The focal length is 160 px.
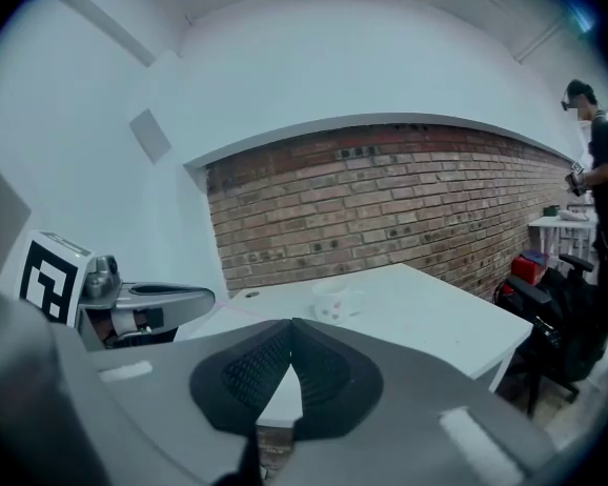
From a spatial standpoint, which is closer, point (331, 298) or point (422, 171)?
point (331, 298)

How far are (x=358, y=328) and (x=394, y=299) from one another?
17.0 centimetres

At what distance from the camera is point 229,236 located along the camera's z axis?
76.3 cm

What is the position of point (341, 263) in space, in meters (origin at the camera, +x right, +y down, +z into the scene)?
(0.176, 0.096, 0.737)

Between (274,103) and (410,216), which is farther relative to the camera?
(410,216)

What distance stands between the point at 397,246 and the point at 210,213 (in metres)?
0.962

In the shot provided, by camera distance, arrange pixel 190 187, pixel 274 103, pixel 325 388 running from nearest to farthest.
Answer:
pixel 325 388, pixel 274 103, pixel 190 187

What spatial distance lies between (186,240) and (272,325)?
712mm

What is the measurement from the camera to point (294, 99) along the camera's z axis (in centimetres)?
55.0

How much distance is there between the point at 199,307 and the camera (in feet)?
0.456

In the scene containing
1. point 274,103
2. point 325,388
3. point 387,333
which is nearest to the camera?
point 325,388

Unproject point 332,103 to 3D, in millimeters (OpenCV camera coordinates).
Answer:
(129, -586, 545)

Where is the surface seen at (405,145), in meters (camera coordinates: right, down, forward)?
(0.525, -0.498, 0.675)

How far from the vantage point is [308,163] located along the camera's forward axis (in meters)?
0.715

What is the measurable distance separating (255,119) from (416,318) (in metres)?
0.879

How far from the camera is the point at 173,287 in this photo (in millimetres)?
157

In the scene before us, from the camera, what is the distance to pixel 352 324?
1.163 ft

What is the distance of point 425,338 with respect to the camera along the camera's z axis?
9.50 inches

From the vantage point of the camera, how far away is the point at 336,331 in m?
0.086

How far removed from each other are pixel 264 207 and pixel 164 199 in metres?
0.461

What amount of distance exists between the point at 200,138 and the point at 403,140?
38.86 inches

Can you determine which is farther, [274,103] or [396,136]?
[396,136]

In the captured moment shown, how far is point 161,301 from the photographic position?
0.345 ft
